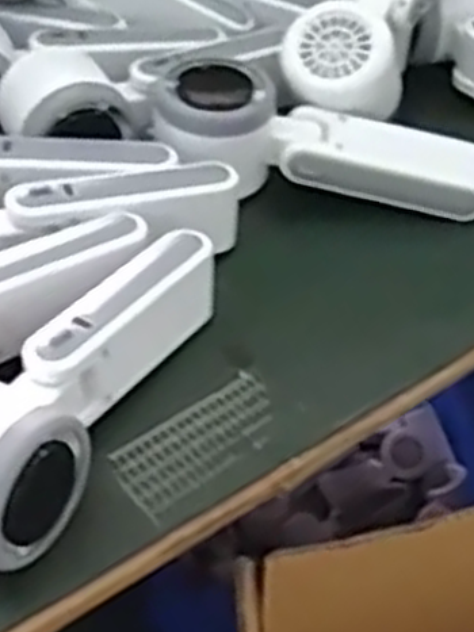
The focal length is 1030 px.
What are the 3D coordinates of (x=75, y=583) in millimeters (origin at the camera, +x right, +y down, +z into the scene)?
(-58, 96, 368)

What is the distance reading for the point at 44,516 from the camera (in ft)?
1.177

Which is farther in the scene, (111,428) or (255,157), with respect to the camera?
(255,157)

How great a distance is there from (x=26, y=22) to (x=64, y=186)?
0.493ft

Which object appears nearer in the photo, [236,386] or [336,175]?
[236,386]

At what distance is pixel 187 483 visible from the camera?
399mm

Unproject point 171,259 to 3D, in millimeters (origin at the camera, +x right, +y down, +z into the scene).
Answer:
(-27, -23, 429)

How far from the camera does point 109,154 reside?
484mm

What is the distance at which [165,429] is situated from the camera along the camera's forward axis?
415mm

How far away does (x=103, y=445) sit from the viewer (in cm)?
40.6

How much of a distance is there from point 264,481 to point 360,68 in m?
0.225

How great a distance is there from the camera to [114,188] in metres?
0.462

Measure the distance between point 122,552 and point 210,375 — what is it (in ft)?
0.301

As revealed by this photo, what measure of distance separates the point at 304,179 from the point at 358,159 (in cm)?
2.8

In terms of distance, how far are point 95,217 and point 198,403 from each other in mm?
94

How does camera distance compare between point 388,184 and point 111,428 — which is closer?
point 111,428

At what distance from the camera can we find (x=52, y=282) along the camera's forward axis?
420mm

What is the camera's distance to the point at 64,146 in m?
0.483

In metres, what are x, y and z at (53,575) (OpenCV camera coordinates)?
(-0.066, 0.093, 0.368)

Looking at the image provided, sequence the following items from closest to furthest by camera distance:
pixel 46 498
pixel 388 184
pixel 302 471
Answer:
pixel 46 498
pixel 302 471
pixel 388 184

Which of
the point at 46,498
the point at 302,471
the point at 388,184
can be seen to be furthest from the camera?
the point at 388,184

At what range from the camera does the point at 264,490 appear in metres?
0.402

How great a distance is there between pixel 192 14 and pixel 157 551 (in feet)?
1.034
